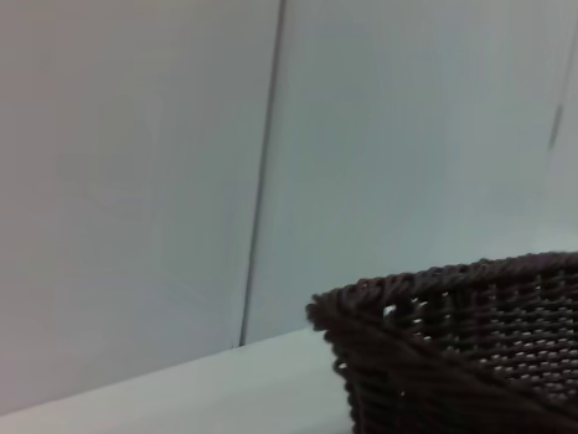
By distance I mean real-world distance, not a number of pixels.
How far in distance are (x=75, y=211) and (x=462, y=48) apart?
0.37 meters

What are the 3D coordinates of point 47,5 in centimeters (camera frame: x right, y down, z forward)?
(-12.6, -11.1, 40.3)

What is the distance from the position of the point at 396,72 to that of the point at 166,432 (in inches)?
12.85

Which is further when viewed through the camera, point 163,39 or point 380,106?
point 380,106

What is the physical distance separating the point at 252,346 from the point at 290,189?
13.0 cm

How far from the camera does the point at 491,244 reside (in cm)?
78.9

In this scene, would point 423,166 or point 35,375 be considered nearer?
point 35,375

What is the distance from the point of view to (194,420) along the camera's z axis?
0.48 meters

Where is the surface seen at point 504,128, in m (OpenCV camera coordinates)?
(0.207, -0.085, 0.734)

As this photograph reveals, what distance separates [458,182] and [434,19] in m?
0.17

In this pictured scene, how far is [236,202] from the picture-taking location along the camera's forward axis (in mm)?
536

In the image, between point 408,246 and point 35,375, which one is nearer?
point 35,375

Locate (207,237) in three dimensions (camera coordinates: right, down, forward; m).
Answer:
(-0.057, 0.014, 0.528)

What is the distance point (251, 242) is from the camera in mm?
558

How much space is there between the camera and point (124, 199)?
1.547 ft

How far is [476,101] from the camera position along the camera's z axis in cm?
69.0

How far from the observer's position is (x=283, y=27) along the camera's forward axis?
51.5 cm

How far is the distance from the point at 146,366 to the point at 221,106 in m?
0.19

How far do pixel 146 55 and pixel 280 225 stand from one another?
0.581 feet

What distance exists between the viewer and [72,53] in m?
0.42

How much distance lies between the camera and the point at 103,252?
18.61 inches
